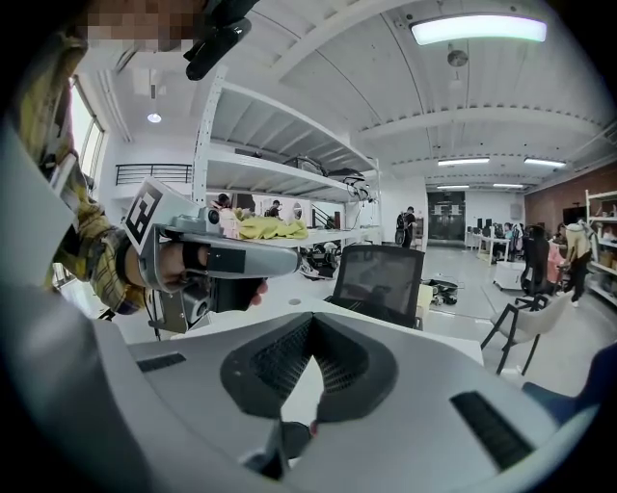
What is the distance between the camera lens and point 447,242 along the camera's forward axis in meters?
4.184

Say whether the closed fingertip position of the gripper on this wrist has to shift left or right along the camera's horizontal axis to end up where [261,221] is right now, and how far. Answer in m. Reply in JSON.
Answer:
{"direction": "left", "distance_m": 0.312}

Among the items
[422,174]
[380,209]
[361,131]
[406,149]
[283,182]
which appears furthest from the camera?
[422,174]

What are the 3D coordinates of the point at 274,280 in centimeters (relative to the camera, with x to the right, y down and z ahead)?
(-31.6, 32.8, 116.3)

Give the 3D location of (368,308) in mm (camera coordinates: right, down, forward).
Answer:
(313, 374, 733)

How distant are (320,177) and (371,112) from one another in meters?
2.016

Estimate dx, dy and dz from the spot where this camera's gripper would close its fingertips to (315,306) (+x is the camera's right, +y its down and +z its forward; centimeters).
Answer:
(2.2, 23.1, 49.0)

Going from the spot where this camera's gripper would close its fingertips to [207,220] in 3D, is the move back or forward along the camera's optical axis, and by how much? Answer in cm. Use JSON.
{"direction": "forward", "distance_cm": 4.1}

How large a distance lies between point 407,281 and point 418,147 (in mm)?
3592

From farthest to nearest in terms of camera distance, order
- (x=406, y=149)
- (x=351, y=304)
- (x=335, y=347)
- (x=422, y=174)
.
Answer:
(x=422, y=174) → (x=406, y=149) → (x=351, y=304) → (x=335, y=347)

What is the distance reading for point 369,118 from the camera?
1.941 metres

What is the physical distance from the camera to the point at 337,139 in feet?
3.589

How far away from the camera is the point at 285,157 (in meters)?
1.413

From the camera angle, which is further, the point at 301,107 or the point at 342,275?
the point at 301,107

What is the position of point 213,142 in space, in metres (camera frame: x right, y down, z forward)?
(-0.825, -0.833, 0.932)

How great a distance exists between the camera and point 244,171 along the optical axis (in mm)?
725

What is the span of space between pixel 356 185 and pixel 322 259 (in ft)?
2.689

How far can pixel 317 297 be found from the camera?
0.891m

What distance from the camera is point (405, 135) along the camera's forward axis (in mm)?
2197

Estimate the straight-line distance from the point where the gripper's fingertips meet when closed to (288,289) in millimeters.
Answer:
954

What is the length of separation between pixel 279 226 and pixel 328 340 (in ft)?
2.647

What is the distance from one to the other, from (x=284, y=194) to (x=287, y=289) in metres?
0.940

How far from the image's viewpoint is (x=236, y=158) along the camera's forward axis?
1.850 feet

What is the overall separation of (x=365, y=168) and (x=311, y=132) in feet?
3.519

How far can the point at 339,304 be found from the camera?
2.646 ft

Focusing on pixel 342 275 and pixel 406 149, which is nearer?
pixel 342 275
